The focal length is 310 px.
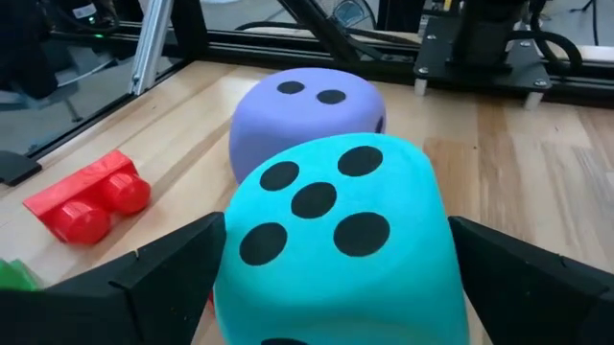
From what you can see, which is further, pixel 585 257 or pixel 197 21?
pixel 197 21

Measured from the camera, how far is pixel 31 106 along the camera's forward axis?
1.156m

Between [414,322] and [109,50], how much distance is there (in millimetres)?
591

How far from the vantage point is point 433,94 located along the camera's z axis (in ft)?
1.109

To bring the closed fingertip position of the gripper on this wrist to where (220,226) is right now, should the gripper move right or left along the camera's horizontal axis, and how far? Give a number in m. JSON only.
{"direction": "left", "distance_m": 0.039}

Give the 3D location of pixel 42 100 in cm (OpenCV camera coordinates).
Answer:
(-97.6, -27.2, 114.3)

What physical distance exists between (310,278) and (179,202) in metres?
0.175

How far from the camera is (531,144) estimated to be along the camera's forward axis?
265 millimetres

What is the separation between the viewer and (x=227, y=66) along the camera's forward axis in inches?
16.55

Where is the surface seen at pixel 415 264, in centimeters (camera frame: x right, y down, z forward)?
(2.8, 2.4, 8.1)

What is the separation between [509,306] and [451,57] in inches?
12.79

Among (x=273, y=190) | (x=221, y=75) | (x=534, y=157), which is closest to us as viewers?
(x=273, y=190)

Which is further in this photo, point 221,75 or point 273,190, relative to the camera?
point 221,75

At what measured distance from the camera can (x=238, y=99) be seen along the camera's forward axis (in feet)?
1.149

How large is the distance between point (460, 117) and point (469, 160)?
0.067 m

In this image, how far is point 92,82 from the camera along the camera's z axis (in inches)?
56.59

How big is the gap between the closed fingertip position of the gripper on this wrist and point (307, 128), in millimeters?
70

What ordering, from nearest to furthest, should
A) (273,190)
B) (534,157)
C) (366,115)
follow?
(273,190) < (366,115) < (534,157)

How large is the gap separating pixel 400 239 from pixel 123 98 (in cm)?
38.3

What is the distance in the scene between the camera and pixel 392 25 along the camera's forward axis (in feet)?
2.280

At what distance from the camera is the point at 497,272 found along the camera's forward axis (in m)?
0.082

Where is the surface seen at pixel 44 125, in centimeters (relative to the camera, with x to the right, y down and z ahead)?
(-138.0, -25.5, 162.7)

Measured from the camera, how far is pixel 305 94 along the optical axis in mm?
183

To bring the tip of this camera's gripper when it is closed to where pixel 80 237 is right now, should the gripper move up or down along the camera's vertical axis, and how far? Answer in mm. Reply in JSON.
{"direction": "down", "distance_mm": 22}

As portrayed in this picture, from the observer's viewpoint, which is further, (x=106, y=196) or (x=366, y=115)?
(x=106, y=196)

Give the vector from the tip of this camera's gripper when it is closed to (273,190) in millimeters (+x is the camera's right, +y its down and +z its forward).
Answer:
(-22, -12, 5)

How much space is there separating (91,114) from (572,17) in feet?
13.895
